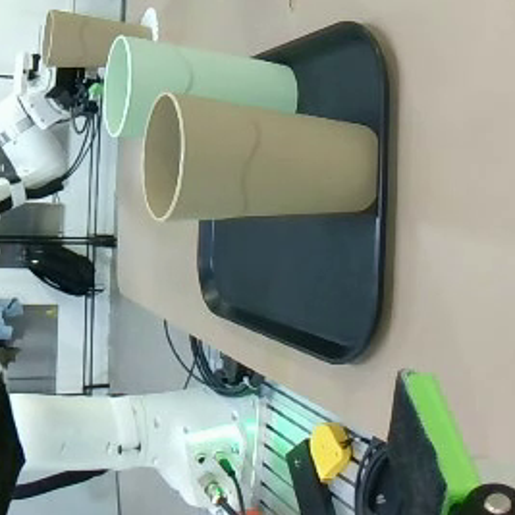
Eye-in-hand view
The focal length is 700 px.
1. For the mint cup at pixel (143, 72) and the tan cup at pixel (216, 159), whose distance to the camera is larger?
The mint cup.
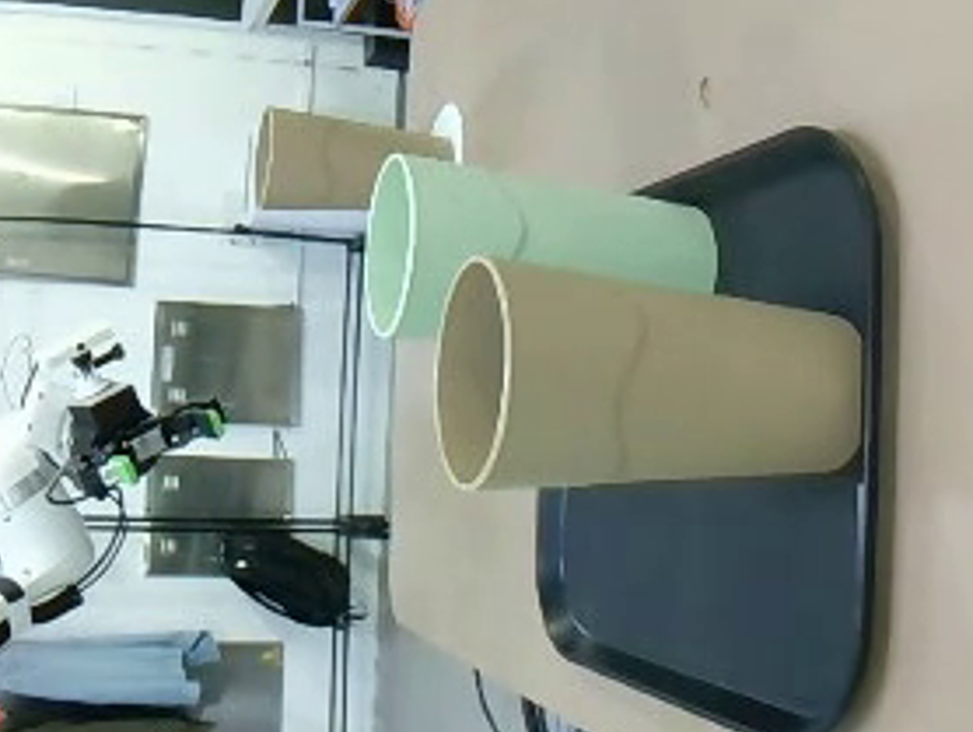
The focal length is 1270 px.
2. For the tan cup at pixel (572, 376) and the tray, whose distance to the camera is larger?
The tray.
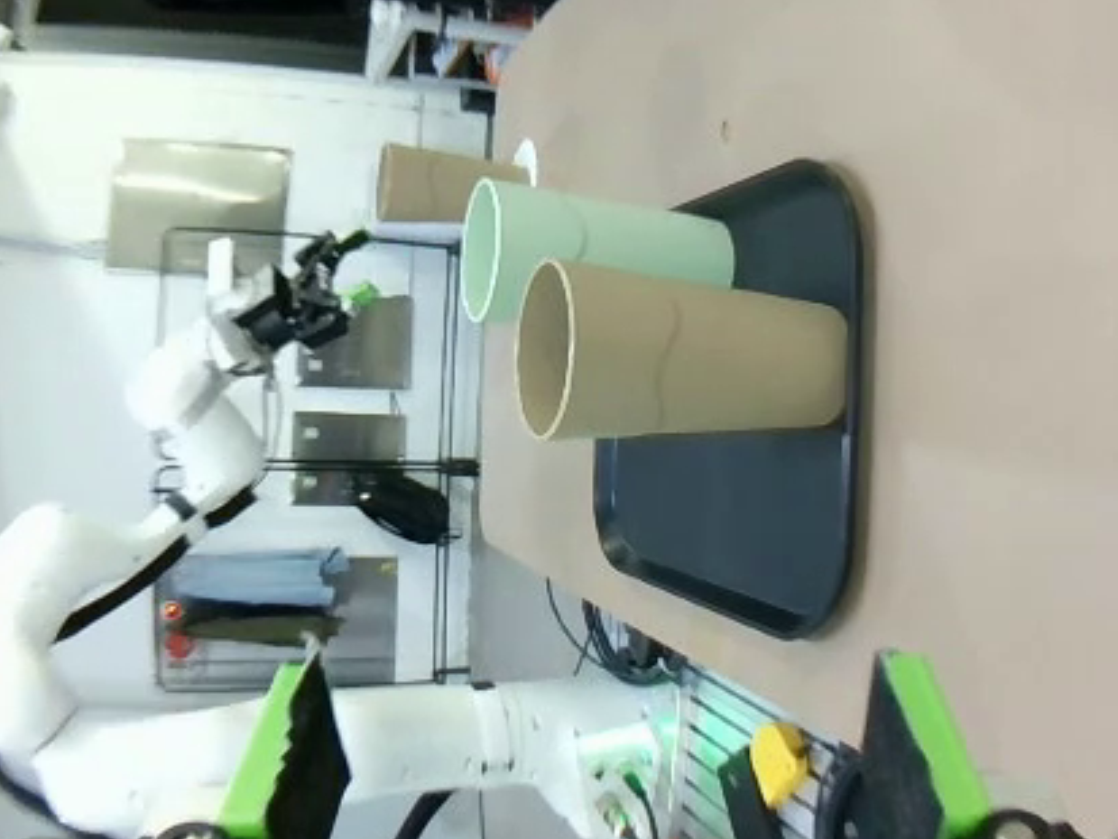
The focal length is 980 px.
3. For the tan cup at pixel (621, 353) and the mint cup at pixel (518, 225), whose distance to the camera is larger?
The mint cup.
